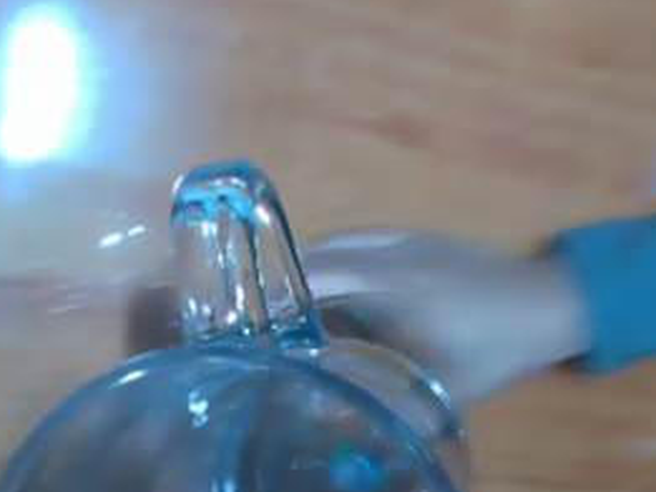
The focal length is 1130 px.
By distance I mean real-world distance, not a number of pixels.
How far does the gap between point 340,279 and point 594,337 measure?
11.2 centimetres

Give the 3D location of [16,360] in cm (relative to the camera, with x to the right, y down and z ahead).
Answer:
(-12.8, 4.7, 45.8)

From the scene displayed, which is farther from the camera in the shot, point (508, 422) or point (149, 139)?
point (508, 422)

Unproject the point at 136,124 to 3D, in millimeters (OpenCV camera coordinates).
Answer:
(-79, -51, 470)

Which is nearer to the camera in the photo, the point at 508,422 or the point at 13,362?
the point at 13,362

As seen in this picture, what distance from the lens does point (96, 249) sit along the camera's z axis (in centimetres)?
46.6

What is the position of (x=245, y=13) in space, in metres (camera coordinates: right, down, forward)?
(-0.035, -0.098, 0.481)

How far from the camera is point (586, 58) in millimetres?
519

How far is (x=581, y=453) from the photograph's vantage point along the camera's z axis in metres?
0.521

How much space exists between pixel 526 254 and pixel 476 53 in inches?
3.61

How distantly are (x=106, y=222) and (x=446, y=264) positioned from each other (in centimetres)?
14.3

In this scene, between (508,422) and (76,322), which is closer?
(76,322)

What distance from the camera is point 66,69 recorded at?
0.463 meters

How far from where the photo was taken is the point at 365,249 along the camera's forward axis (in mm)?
484

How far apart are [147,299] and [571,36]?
222 mm

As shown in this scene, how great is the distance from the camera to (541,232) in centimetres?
51.5

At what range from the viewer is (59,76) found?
0.462 m

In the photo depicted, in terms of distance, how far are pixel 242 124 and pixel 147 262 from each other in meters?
0.071

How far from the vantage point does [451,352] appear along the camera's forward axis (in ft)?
1.538

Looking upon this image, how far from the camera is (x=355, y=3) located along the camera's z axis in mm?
493

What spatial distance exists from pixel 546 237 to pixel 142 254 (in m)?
0.181
